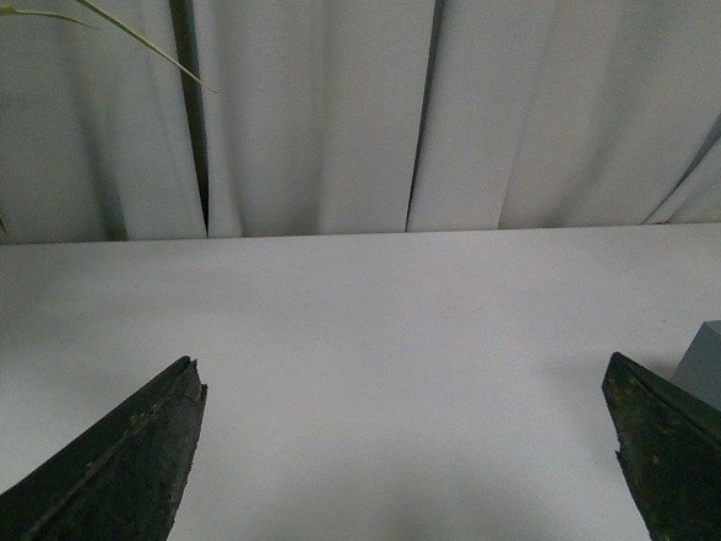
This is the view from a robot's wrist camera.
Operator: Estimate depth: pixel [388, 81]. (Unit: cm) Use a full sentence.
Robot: Pixel [388, 81] has a depth from the camera of 43.2cm.
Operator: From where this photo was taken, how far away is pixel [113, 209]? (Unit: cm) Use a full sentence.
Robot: The distance between the lens and pixel [113, 209] is 49.1cm.
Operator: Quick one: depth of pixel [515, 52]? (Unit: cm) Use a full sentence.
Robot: From the viewpoint of this photo, pixel [515, 52] is 42.3cm away.
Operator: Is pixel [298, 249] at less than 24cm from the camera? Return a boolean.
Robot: false
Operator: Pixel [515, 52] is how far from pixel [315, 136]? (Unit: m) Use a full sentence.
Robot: The Euclidean distance from pixel [315, 136] to pixel [515, 52] measures 0.192m.
